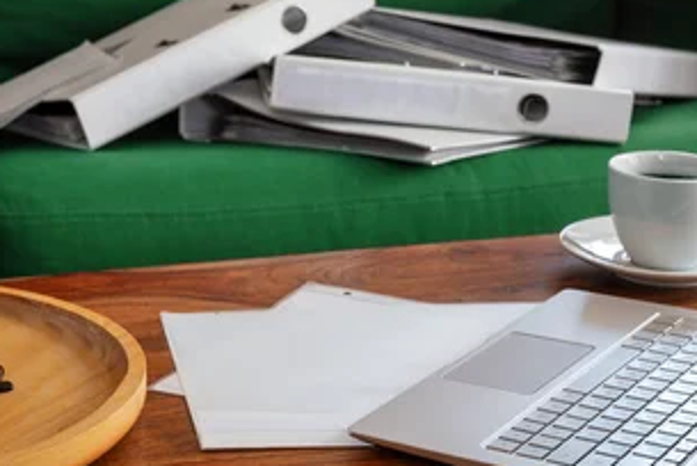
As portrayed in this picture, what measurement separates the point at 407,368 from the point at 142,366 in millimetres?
171

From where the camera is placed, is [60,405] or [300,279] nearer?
[60,405]

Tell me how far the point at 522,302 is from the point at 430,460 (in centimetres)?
31

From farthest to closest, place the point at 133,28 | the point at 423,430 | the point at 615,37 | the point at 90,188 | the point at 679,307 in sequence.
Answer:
the point at 615,37 > the point at 133,28 > the point at 90,188 > the point at 679,307 > the point at 423,430

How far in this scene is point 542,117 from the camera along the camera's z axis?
5.72 feet

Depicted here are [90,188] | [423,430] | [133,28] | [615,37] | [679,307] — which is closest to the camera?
[423,430]

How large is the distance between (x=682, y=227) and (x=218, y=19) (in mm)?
737

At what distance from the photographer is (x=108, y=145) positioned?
1724 millimetres

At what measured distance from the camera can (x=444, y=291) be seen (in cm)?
120

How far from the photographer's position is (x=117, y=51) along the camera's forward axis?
71.9 inches

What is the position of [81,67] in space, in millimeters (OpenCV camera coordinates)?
(-300, -186, 1801)

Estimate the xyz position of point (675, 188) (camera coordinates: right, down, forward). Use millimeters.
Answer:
(233, -32, 1178)

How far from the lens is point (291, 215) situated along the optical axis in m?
1.62

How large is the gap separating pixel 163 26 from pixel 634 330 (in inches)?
35.5

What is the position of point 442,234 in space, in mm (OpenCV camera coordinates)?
(95, 1, 1661)

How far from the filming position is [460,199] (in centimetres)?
166

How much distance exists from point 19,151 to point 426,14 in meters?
0.52

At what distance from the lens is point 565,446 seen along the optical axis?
0.89 metres

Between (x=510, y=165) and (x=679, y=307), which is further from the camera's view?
(x=510, y=165)

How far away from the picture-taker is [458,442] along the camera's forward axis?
887 millimetres

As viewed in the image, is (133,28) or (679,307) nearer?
(679,307)

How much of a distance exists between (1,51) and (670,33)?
0.88 meters

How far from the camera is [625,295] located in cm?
119
